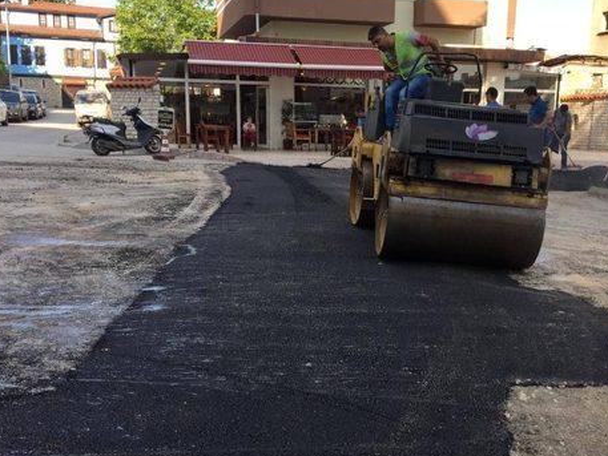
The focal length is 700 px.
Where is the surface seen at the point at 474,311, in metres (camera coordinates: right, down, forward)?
(1.34, 0.66, 5.43)

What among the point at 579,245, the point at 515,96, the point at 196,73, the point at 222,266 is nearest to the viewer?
the point at 222,266

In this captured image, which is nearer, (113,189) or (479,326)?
(479,326)

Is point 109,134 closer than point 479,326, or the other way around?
point 479,326

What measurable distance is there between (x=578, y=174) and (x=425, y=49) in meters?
11.9

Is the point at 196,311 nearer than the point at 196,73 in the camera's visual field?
Yes

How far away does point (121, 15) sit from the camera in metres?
43.1

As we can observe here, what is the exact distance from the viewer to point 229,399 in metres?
3.79

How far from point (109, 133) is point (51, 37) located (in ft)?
210

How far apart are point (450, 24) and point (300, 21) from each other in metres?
5.51

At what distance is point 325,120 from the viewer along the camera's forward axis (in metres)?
24.8

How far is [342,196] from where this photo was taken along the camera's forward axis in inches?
471

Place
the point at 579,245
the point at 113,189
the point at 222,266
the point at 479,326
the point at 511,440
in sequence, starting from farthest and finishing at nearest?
the point at 113,189 → the point at 579,245 → the point at 222,266 → the point at 479,326 → the point at 511,440

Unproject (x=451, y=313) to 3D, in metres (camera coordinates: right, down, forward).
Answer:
(1.15, 0.66, 5.37)

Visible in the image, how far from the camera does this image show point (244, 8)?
78.5 ft

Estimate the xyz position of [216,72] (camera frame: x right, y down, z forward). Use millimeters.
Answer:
(-2628, -4682, 21621)

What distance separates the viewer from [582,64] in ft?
99.9

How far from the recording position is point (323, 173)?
16.0 meters

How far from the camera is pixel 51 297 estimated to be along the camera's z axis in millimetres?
5649

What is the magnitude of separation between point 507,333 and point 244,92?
20238mm

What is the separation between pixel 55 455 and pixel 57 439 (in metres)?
0.15

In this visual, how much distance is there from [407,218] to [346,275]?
0.76 m

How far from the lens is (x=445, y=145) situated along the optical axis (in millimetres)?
6233
